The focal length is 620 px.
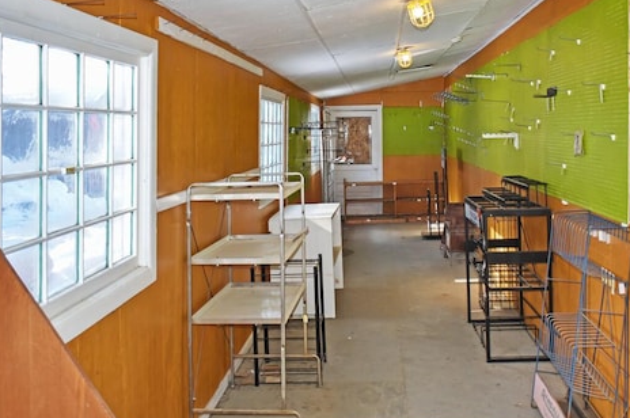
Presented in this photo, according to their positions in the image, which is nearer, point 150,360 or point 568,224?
point 150,360

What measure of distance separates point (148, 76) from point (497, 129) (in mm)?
4248

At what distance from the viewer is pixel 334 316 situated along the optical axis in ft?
17.7

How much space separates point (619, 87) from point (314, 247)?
305 centimetres

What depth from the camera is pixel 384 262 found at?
7.52m

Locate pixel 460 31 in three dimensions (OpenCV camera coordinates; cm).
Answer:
(133, -161, 555)

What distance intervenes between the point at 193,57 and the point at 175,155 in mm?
605

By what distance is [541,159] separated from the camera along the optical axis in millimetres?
4486

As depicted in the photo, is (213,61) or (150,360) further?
(213,61)

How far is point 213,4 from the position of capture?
291 cm

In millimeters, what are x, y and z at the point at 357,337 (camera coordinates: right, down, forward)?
(338, 1007, 4874)

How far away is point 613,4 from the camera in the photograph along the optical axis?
9.83 feet

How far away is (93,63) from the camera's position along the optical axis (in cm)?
233

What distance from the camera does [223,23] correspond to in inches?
134

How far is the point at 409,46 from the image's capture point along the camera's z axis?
5940 millimetres

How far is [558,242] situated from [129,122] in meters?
2.82

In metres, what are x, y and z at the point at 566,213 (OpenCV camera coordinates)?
(1.57, 0.03, 3.82)

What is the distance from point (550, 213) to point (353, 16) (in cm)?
184

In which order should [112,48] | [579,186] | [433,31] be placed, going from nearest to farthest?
1. [112,48]
2. [579,186]
3. [433,31]

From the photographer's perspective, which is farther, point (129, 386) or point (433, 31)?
point (433, 31)

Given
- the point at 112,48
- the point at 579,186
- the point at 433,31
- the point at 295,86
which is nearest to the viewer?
the point at 112,48

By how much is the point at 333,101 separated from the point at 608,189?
8.56m

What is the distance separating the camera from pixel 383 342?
473 centimetres
